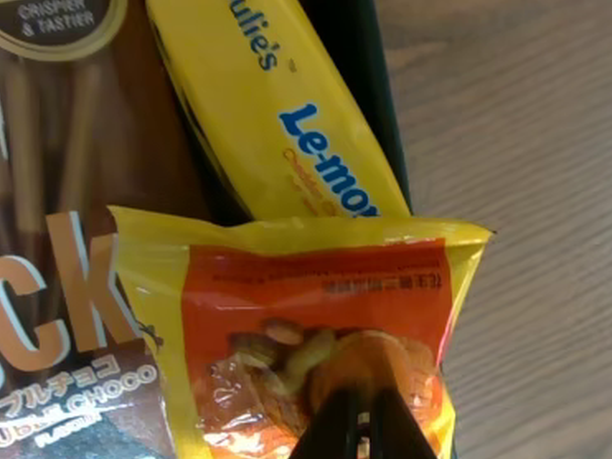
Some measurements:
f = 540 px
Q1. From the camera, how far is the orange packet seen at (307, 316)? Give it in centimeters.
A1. 8.9

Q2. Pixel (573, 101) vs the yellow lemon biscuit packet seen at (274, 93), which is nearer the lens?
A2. yellow lemon biscuit packet seen at (274, 93)

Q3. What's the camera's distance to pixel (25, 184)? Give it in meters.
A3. 0.091

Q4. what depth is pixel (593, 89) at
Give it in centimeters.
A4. 18.8

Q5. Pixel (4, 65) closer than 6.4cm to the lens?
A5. Nope

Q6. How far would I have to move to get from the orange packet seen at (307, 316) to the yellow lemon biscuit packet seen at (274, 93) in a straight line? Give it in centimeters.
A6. 3.8

